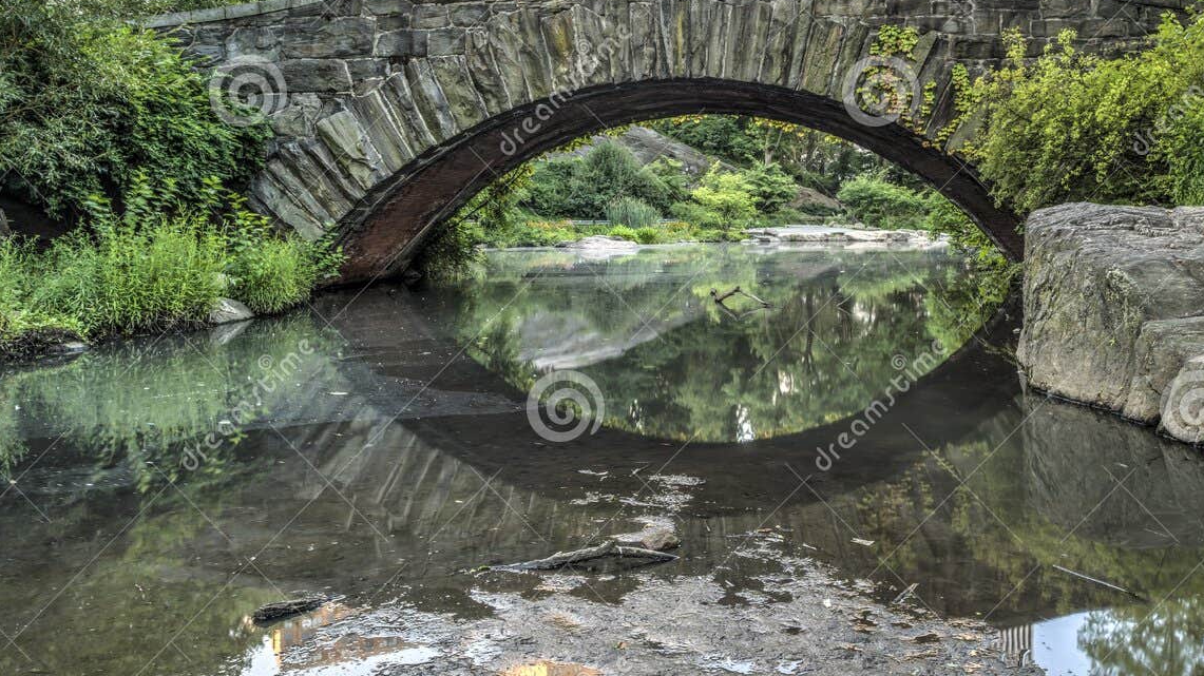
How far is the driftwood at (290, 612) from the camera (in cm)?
237.7
